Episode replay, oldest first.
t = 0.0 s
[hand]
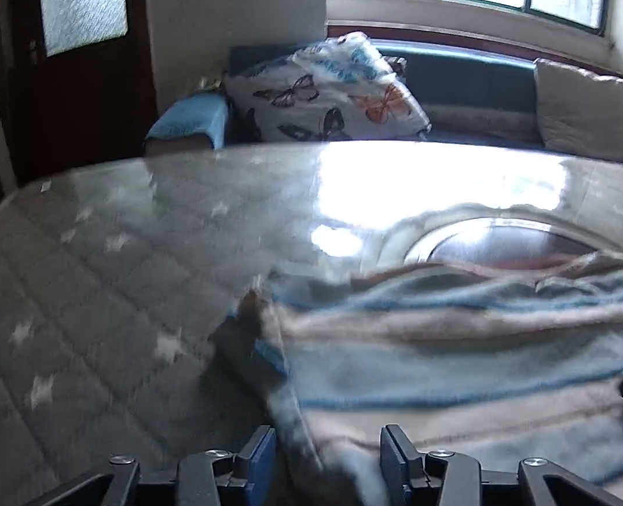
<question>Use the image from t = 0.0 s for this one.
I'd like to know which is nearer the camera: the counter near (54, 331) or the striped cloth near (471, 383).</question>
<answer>the striped cloth</answer>
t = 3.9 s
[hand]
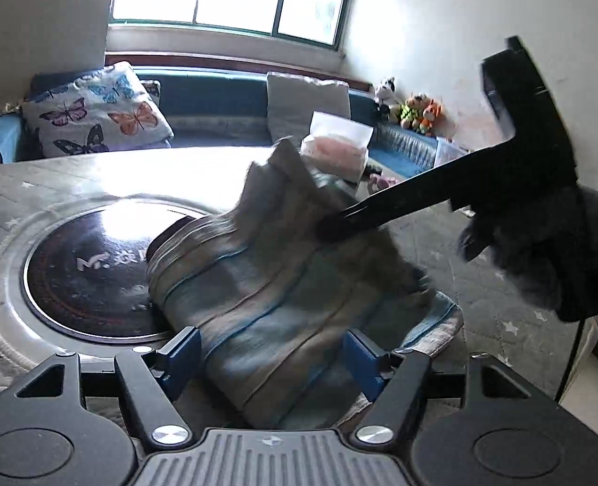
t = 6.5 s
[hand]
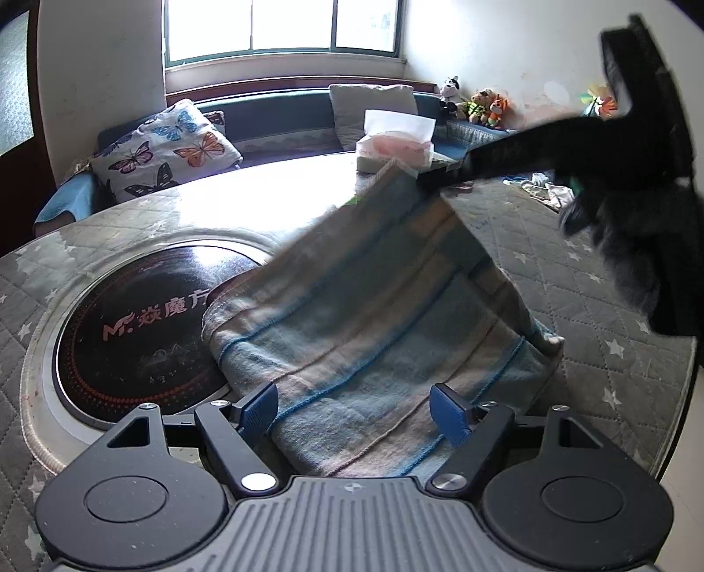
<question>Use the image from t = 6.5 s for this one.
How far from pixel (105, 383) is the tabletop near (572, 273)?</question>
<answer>roughly 0.491 meters</answer>
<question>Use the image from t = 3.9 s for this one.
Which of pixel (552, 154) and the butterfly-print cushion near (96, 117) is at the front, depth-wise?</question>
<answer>pixel (552, 154)</answer>
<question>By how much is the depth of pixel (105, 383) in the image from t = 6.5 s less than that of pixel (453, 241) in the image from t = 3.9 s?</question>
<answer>0.329 meters</answer>
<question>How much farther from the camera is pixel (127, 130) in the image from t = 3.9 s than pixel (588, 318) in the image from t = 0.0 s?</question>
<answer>1.092 meters</answer>
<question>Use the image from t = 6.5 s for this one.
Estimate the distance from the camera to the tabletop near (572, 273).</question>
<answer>roughly 0.337 meters</answer>
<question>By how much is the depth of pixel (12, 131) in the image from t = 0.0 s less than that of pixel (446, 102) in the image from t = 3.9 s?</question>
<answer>0.356 meters</answer>
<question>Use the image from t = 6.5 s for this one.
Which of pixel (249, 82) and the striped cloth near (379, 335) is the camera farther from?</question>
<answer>pixel (249, 82)</answer>
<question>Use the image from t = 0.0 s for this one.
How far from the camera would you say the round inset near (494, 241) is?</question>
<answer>roughly 0.354 meters</answer>
